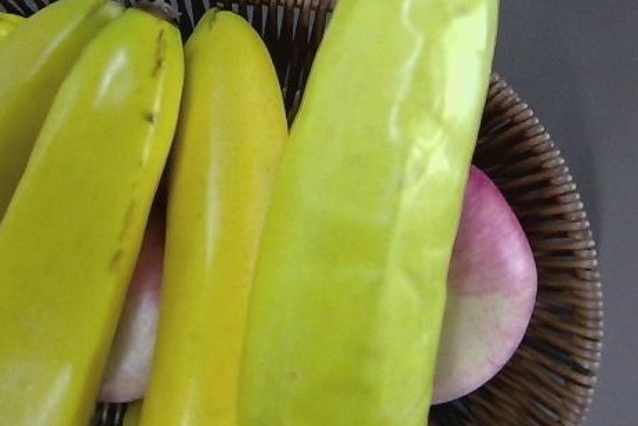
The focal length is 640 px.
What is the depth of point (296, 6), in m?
0.233
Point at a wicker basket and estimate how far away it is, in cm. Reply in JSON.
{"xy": [532, 408], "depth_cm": 22.5}
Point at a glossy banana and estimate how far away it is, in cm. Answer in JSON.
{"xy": [62, 253], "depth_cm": 17.4}
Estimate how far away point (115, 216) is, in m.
0.177
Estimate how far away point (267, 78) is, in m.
0.206
